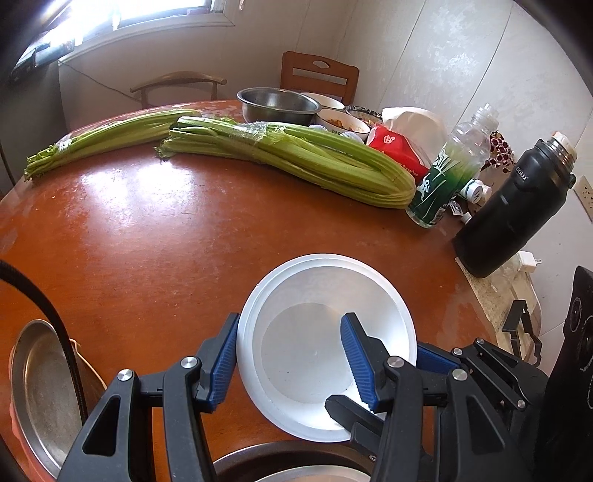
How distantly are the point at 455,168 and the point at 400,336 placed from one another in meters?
0.259

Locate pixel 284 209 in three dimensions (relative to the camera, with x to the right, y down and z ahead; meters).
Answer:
(-0.013, -0.061, 0.276)

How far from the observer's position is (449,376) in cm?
6.2

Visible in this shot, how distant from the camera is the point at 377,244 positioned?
11.02 inches

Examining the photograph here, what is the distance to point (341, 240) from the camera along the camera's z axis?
0.880 feet

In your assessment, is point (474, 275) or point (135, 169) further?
point (474, 275)

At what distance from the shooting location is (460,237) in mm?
315

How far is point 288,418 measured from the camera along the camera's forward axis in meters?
0.089

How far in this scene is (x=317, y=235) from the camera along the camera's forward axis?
0.865 feet

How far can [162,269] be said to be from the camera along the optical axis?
0.638 feet

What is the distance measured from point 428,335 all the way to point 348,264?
17.1 cm

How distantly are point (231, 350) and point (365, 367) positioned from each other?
0.058m

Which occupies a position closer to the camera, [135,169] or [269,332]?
[269,332]

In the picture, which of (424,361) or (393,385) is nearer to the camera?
(393,385)

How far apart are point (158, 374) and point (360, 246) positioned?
24.9 cm

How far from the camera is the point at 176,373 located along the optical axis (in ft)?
0.221

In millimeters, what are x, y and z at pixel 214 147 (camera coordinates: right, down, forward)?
(-120, -167, 296)

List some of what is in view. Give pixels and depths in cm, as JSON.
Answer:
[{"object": "bowl", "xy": [326, 345], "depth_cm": 14.9}, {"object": "bottle", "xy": [449, 171], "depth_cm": 24.8}]
